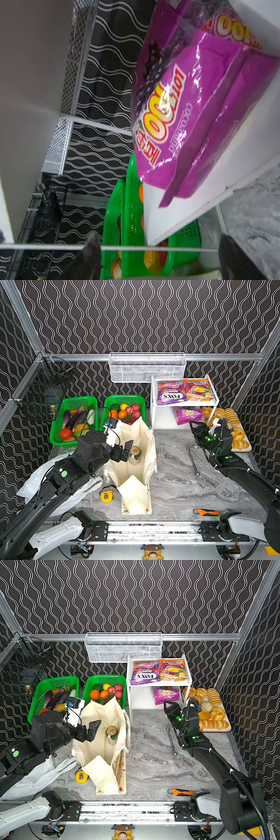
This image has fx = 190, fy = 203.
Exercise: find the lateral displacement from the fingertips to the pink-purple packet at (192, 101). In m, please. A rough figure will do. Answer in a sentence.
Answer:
The TCP must translate sideways to align with the pink-purple packet at (192, 101), by 0.02 metres right.
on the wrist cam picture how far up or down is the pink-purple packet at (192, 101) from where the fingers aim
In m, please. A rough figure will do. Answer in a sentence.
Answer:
On the wrist cam picture, the pink-purple packet at (192, 101) is away from where the fingers aim, vertically, by 0.05 metres up.
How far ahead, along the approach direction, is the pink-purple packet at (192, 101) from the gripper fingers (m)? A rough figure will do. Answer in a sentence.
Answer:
The remaining forward travel before the fingers are even with the pink-purple packet at (192, 101) is 0.06 metres.
